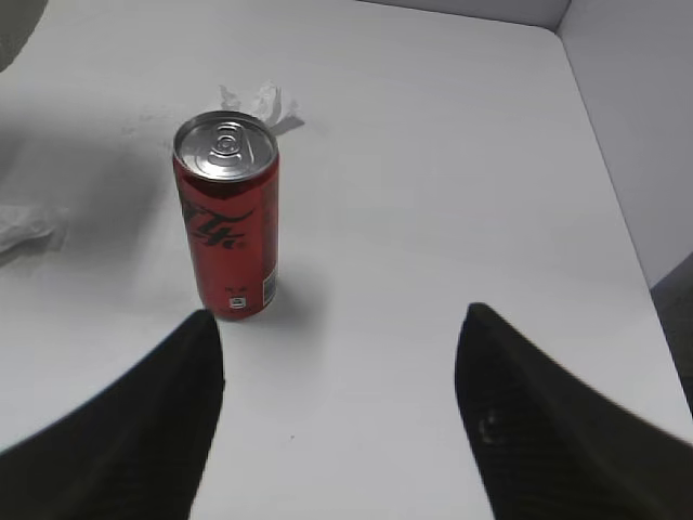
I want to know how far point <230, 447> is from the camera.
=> 32.5 centimeters
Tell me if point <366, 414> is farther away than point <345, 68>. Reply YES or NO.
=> NO
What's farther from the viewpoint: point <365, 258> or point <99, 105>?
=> point <99, 105>
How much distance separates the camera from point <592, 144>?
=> 54.8 centimeters
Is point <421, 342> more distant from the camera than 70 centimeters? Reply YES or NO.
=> NO
